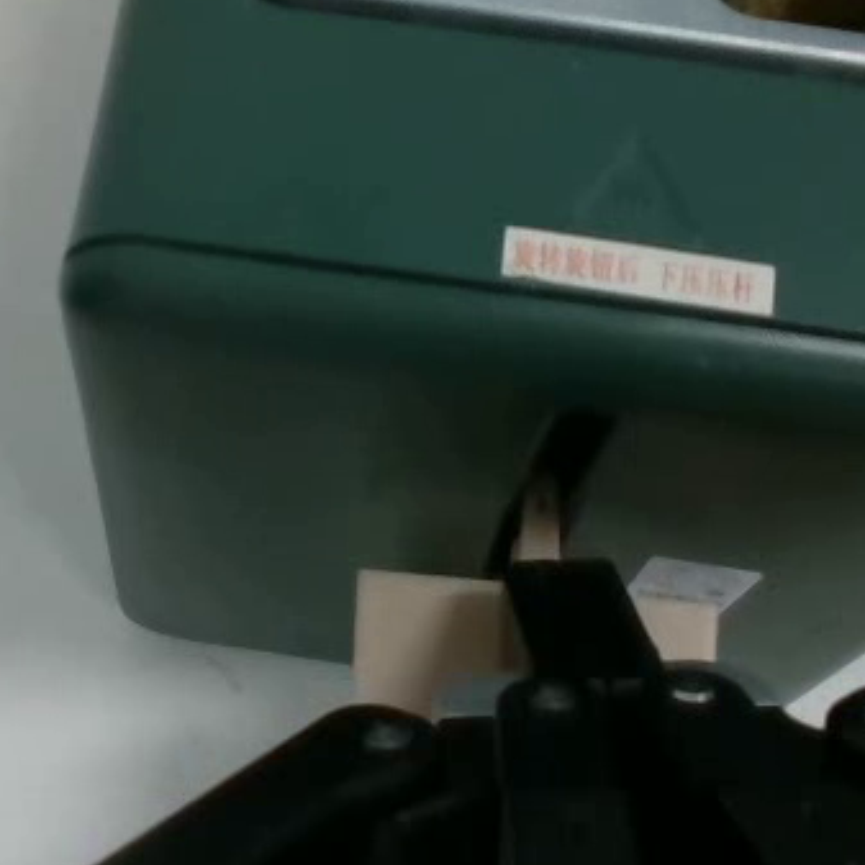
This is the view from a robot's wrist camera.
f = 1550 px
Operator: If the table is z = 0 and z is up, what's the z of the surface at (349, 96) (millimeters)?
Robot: Roughly 160 mm.
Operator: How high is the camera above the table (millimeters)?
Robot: Roughly 309 mm.
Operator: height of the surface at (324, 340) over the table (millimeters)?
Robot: Roughly 153 mm.
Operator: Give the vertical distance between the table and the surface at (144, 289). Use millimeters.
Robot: Roughly 155 mm.
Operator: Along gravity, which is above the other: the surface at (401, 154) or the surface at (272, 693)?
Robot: The surface at (401, 154).
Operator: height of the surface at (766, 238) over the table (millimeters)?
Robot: Roughly 160 mm.
